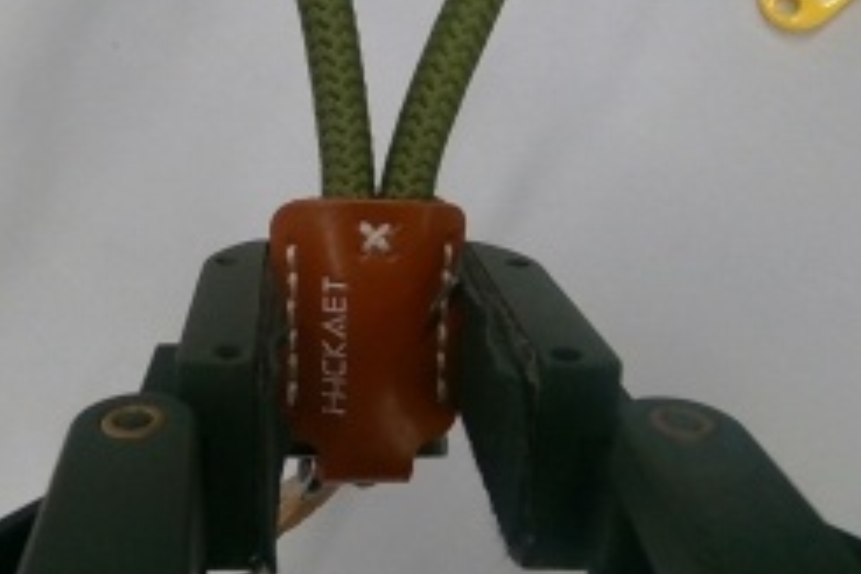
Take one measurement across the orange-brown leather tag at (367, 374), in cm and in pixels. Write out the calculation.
True span: about 4.0 cm
Edges: (367, 201), (367, 481)
Apparent span = 481 - 201 = 280 px
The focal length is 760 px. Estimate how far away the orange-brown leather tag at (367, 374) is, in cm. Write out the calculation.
Depth = focal length * true span / apparent span = 760 * 4.0 / 280 = 10.9 cm
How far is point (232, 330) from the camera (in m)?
0.086
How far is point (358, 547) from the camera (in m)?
0.230
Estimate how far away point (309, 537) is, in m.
0.230
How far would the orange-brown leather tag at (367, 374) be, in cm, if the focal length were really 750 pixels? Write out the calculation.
Depth = focal length * true span / apparent span = 750 * 4.0 / 280 = 10.7 cm
